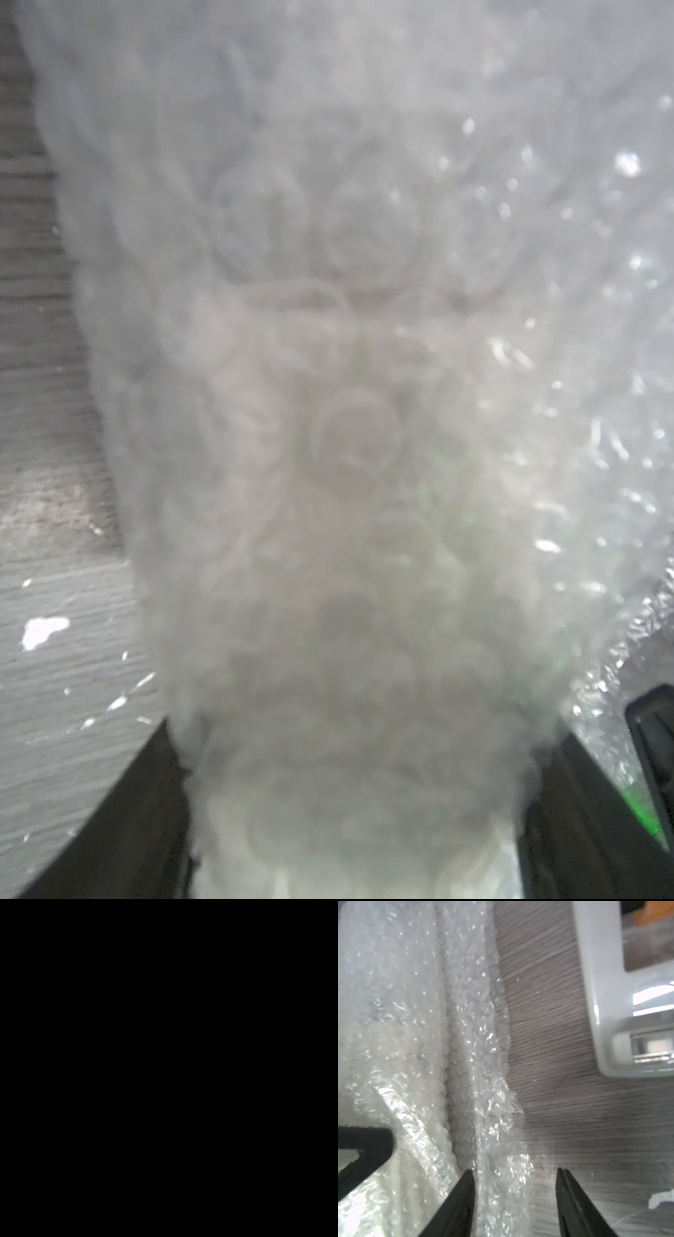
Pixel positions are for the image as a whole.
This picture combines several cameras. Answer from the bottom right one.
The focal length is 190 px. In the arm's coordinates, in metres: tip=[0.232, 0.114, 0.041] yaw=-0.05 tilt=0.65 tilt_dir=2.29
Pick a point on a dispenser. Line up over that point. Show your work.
Dispenser: at (667, 1017)
Spot straight below the gripper: (544, 1152)
Offset right in the image: about 0.059 m
Offset up in the image: about 0.069 m
Image right, in the arm's axes = (cos(yaw), sin(yaw)) = (cos(-0.05), sin(-0.05)) = (0.999, -0.050)
Image up, in the arm's axes = (-sin(yaw), cos(yaw)) = (0.050, 0.999)
Move = offset right * image right + offset up * image up = 0.059 * (0.999, -0.050) + 0.069 * (0.050, 0.999) = (0.062, 0.066) m
Goal = tip + move = (0.232, 0.114) + (0.062, 0.066) = (0.294, 0.180) m
Length of the move = sqrt(0.062^2 + 0.066^2) = 0.091 m
Already lined up (within 0.02 m)? 0.091 >= 0.02, so no
